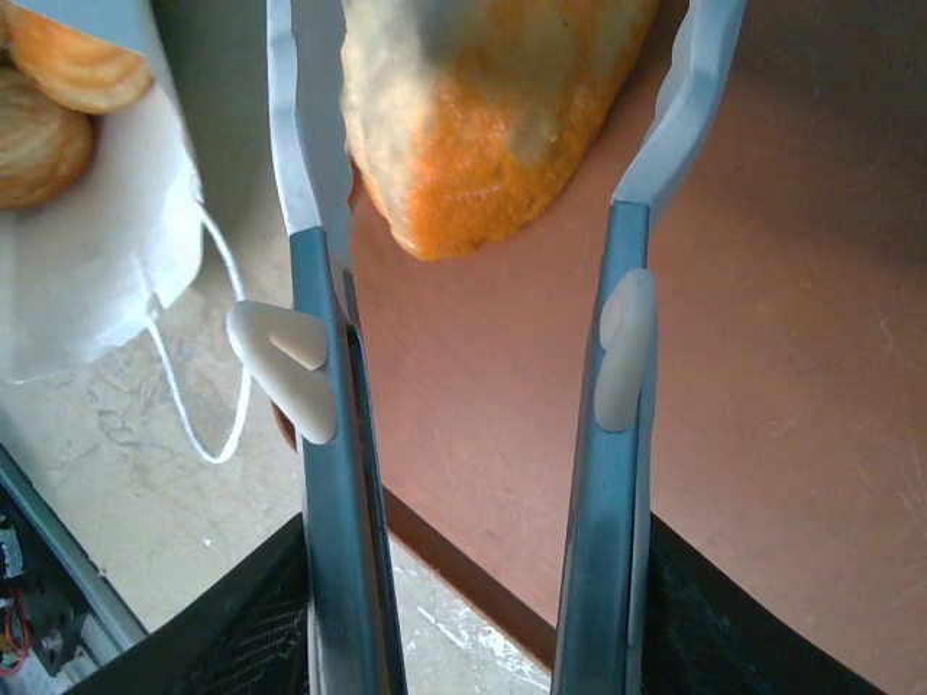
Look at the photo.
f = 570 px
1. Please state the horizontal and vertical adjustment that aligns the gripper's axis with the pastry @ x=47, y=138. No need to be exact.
left 24cm, then up 3cm
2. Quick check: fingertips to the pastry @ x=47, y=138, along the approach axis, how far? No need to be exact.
26cm
